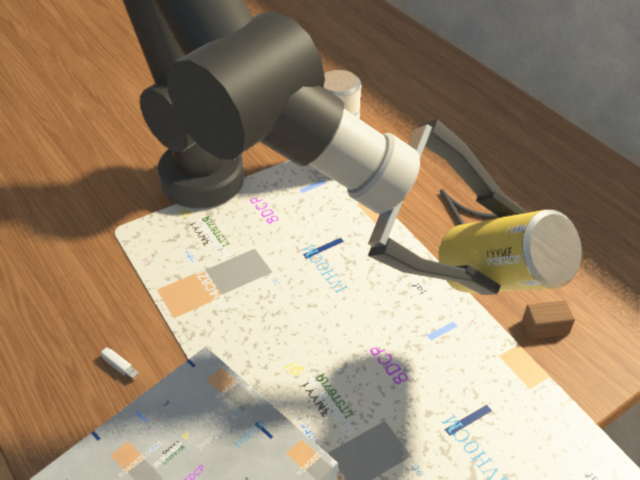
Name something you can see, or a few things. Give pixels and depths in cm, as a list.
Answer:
- block (548, 319): 79.8 cm

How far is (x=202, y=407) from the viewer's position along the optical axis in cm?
67.7

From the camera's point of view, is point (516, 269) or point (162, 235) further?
point (162, 235)

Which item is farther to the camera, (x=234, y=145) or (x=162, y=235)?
(x=162, y=235)

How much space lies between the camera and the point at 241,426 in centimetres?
66.4

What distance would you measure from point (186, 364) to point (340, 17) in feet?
2.497

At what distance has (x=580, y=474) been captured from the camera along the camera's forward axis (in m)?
0.706

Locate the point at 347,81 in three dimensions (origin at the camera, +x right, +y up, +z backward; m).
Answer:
(0.033, 0.189, -0.909)

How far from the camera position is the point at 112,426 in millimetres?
663

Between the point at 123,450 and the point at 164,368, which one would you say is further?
the point at 164,368

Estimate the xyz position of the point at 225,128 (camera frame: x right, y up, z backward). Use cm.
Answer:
(-6.8, 8.1, -55.2)

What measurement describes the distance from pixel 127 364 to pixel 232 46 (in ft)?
1.239

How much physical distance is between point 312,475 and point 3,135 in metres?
0.692

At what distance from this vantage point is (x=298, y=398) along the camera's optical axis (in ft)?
2.497

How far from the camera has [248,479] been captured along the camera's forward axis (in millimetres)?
630

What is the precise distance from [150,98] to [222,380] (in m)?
0.348

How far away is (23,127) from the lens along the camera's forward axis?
1065 mm

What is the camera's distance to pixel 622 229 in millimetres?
929
